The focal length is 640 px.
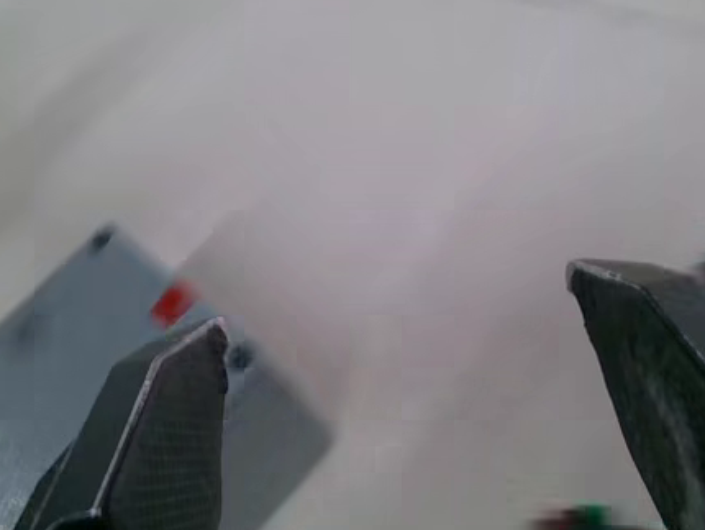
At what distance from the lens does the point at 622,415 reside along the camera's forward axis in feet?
0.284

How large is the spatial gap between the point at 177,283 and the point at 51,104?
20.0 centimetres

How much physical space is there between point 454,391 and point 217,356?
3.57 inches

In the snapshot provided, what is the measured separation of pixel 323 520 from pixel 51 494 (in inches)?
4.63

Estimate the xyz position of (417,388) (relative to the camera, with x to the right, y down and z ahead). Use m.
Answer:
(0.018, 0.035, 0.182)

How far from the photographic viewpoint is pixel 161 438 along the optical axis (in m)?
0.071

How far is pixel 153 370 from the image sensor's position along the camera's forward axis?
75mm

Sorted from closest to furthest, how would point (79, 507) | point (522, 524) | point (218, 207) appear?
point (79, 507), point (522, 524), point (218, 207)

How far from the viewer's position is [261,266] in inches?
8.64

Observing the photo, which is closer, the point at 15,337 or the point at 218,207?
the point at 15,337

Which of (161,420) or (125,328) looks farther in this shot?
(125,328)

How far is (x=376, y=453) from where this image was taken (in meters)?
0.174

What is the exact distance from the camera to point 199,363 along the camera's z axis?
0.090 meters

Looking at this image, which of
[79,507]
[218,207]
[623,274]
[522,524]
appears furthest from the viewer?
[218,207]

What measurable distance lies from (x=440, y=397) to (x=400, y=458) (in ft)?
0.066

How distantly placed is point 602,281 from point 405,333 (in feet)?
0.345

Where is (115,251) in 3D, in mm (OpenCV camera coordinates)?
(-65, -4, 176)

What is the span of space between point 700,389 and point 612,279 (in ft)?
0.083

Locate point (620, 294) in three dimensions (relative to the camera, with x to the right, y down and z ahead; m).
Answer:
(0.035, 0.004, 0.083)

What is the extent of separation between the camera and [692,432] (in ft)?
0.218

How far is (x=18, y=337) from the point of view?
0.544ft

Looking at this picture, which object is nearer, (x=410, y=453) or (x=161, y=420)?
(x=161, y=420)

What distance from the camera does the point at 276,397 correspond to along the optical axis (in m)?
0.178
